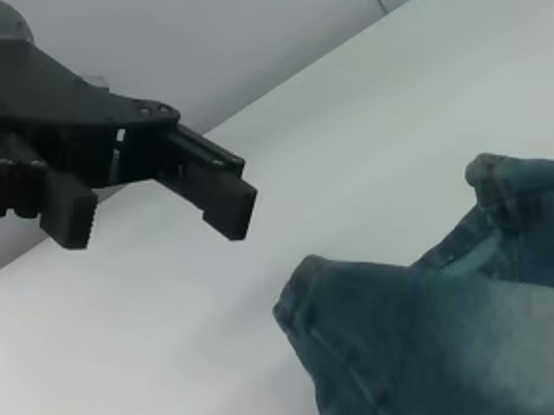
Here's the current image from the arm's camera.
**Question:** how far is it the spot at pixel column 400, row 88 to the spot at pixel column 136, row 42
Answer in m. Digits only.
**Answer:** 0.213

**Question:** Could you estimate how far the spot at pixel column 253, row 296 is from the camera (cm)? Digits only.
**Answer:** 64.1

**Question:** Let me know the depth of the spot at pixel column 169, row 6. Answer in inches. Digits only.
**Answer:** 34.3

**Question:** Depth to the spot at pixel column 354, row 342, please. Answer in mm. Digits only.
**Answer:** 538

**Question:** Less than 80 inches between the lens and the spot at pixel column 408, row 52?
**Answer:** Yes

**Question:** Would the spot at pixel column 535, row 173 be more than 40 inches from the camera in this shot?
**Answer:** No

